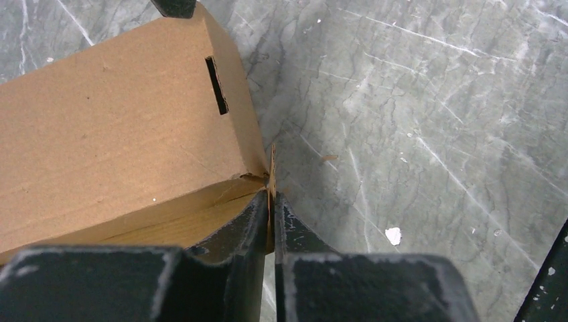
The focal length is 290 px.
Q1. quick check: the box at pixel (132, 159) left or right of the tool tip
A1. Left

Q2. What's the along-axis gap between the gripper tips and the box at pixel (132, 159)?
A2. Around 7 mm

